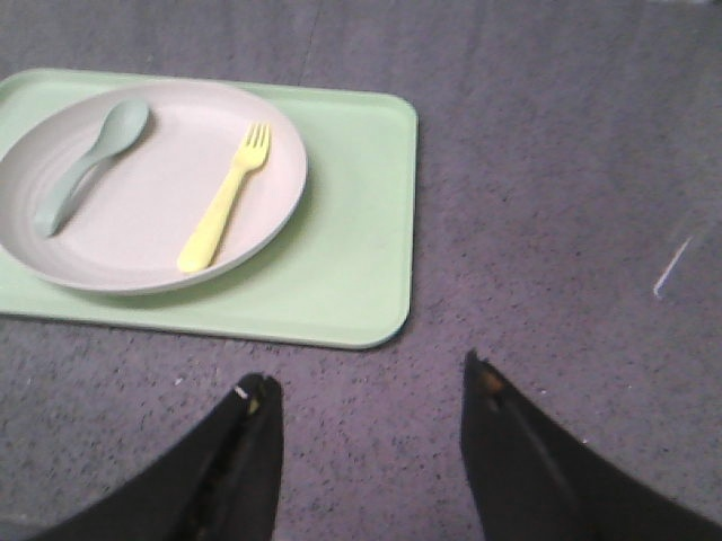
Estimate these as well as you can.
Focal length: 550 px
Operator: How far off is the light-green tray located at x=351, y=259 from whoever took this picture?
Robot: 39.3 cm
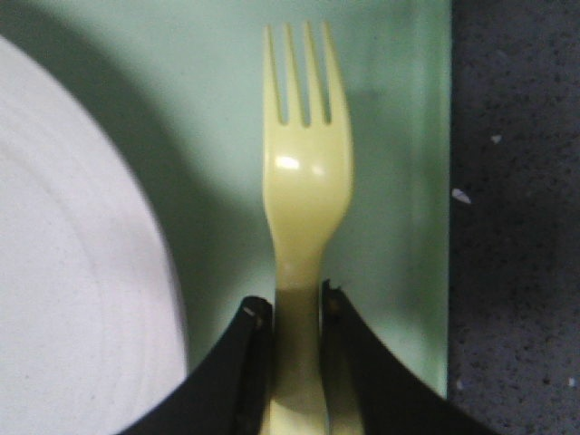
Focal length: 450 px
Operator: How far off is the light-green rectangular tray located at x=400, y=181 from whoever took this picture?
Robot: 14.9 cm
